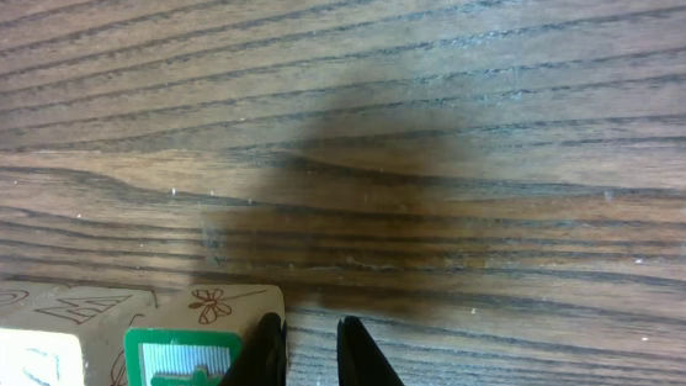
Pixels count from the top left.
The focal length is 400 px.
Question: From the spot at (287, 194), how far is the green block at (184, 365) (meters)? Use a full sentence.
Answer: A string stretched from the spot at (287, 194) to the green block at (184, 365) would measure 0.050 m.

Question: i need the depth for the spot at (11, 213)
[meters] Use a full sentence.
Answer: The z-distance from the camera to the spot at (11, 213) is 0.127 m.

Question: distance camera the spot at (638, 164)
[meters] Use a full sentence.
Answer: The camera sees the spot at (638, 164) at a depth of 0.100 m.

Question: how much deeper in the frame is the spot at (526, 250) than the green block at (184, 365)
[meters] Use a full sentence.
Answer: Relative to the camera, the spot at (526, 250) is deeper than the green block at (184, 365) by 0.023 m.

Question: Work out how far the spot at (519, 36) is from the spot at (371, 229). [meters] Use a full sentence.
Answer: distance from the spot at (519, 36) to the spot at (371, 229) is roughly 0.061 m

